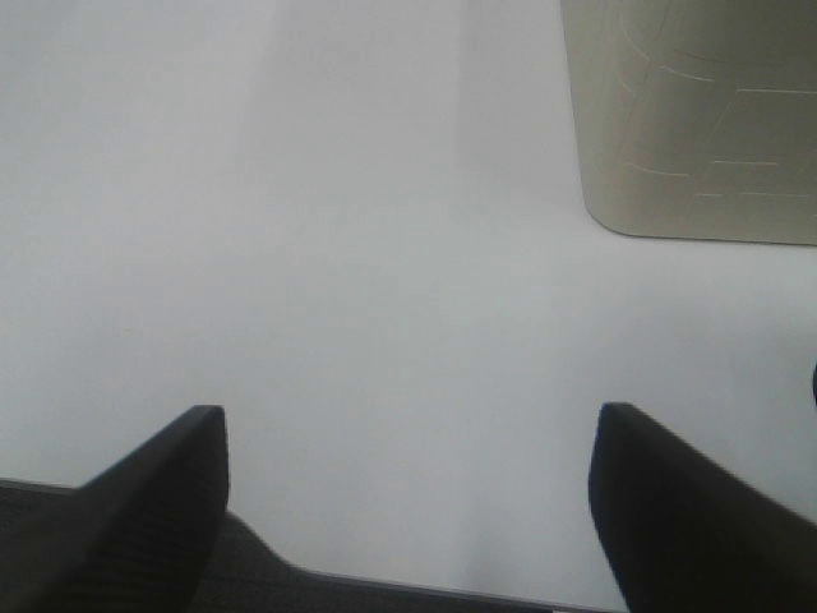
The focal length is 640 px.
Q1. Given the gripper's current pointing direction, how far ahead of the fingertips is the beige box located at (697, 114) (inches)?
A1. ~9.4 in.

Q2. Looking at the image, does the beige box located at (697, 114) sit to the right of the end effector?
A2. Yes.

